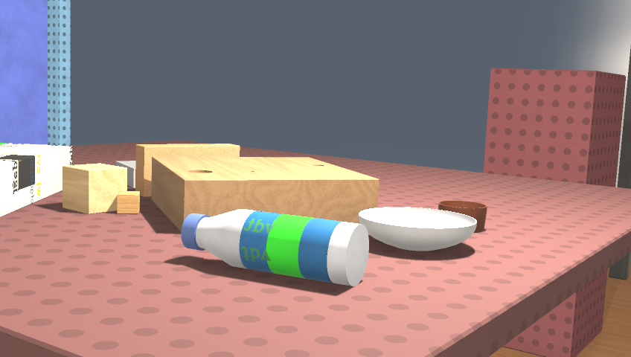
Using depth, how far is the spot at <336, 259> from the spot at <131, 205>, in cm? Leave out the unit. 35
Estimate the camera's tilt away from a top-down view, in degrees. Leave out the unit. 83
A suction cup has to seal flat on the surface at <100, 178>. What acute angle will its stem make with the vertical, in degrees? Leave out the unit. 90
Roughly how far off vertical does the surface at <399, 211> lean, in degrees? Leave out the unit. 11
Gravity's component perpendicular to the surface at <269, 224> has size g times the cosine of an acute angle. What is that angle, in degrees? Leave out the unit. 40
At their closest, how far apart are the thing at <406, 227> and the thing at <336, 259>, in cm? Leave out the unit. 9
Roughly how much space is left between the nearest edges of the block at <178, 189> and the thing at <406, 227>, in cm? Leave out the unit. 3
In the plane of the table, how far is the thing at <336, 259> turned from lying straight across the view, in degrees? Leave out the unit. 25
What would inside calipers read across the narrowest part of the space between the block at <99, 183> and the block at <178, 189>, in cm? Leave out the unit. 4
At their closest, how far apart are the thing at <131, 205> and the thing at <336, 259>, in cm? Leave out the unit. 20
